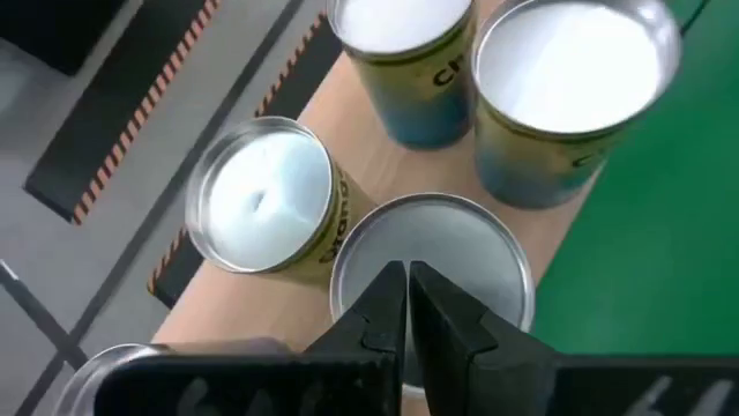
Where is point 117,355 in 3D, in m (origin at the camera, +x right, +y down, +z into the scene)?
(-0.104, 0.059, 0.151)

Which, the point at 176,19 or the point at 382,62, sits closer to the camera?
the point at 382,62

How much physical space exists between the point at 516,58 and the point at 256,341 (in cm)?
21.1

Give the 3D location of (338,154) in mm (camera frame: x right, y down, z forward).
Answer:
(-23, -40, 259)

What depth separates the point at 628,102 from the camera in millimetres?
123

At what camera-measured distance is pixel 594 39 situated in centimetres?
13.5

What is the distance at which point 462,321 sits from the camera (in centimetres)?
6.8

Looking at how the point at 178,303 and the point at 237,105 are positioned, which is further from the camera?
the point at 237,105

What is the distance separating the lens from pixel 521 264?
11.6 cm

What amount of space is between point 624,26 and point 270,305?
231 mm

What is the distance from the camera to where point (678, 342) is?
0.288 metres

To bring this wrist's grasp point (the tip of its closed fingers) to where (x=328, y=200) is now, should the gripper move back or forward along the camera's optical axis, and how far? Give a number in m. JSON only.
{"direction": "forward", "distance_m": 0.031}

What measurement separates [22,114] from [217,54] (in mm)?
1207

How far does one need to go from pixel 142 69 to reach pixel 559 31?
6.899 feet

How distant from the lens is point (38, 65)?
2.017 meters

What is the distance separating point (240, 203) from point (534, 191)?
0.453 feet

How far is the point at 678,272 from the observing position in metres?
0.304

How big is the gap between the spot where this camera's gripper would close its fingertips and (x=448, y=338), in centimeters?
4.2

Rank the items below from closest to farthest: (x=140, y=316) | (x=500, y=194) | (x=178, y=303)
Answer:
(x=500, y=194), (x=178, y=303), (x=140, y=316)

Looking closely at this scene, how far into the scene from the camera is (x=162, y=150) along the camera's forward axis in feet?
5.291

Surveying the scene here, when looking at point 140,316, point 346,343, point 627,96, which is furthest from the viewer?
point 140,316

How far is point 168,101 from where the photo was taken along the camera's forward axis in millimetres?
1674

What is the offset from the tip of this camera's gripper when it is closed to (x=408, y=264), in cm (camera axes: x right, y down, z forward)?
(0.2, -0.2, 1.5)

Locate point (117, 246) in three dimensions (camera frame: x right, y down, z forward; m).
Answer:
(-1.075, 0.147, 1.558)

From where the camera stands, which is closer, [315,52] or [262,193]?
[262,193]

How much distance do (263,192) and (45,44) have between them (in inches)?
95.79

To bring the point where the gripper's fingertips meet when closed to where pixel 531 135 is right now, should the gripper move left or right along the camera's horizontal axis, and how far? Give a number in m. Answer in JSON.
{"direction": "right", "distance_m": 0.048}
